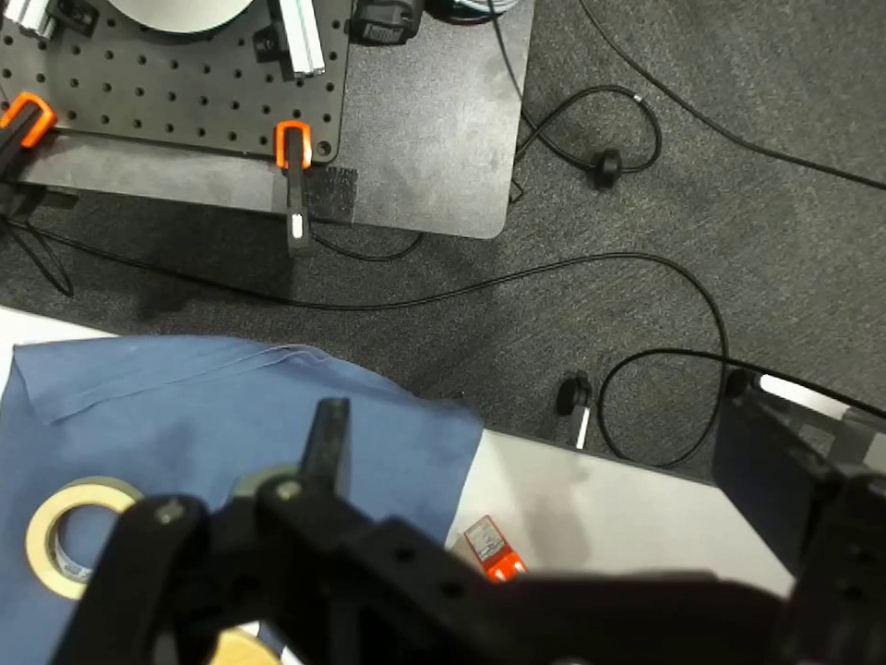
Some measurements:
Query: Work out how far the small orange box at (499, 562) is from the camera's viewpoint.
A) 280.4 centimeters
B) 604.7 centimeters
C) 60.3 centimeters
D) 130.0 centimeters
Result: C) 60.3 centimeters
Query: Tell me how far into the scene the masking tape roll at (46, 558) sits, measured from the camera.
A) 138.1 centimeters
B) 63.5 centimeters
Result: B) 63.5 centimeters
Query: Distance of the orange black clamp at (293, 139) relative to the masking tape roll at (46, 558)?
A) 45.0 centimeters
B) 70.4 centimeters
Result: A) 45.0 centimeters
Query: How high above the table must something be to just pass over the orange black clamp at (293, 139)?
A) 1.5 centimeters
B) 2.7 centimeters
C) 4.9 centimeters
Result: C) 4.9 centimeters
